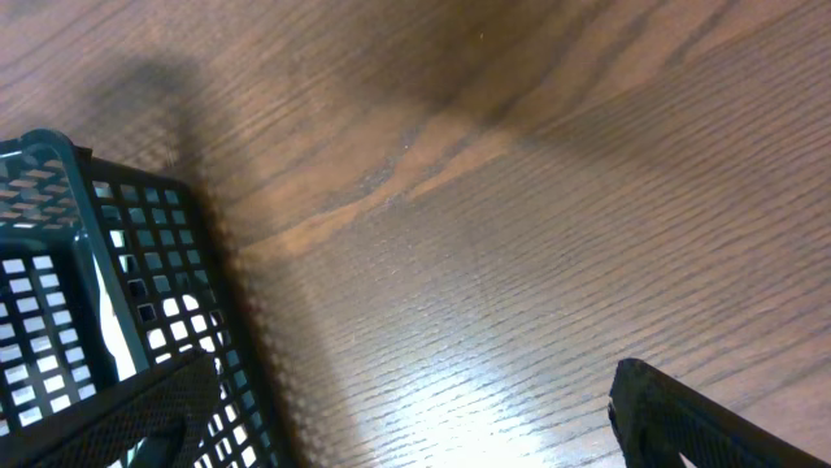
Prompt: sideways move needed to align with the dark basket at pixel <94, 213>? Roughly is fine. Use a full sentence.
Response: The sideways correction needed to align the end effector with the dark basket is 13 cm to the left.

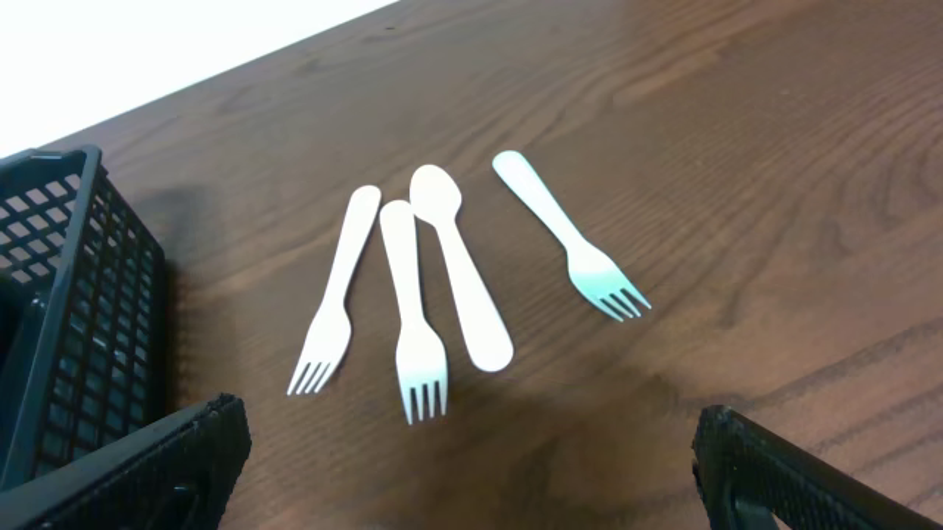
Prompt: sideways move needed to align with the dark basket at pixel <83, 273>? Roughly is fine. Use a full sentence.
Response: The sideways correction needed to align the end effector with the dark basket is 18 cm to the left.

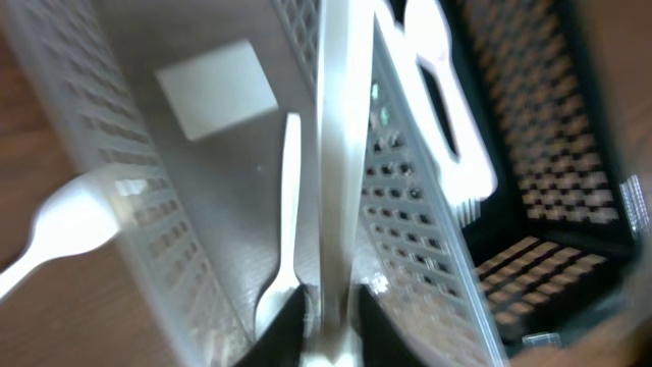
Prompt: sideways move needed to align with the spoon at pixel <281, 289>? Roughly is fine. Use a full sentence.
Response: The sideways correction needed to align the end effector with the spoon at pixel <281, 289> is 3 cm to the left.

